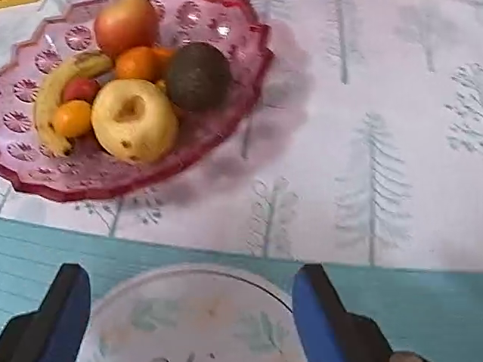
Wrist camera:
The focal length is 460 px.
Someone sees this photo reflected in a mirror. Which half, right or left, should they look at to find the yellow apple near x=134, y=119? Answer: right
Would the NumPy slice img[:, :img.shape[1] // 2] include the banana? Answer: yes
Calling sorted(objects, key=lambda o: o.y) on pixel coordinates with y pointing down, which is first, the red apple near x=125, y=23 or the banana? Answer: the red apple
Which side of the banana needs a block so the yellow apple near x=134, y=119 can't slide sideways into it, left or right, from the camera's view? Answer: right
If the image is revealed gradually from the bottom up, which of the red apple near x=125, y=23 or the banana appears first? Answer: the banana
If the camera turned toward the red apple near x=125, y=23 and badly overshot, from which edge of the view would the red apple near x=125, y=23 leave, right or left? Answer: right
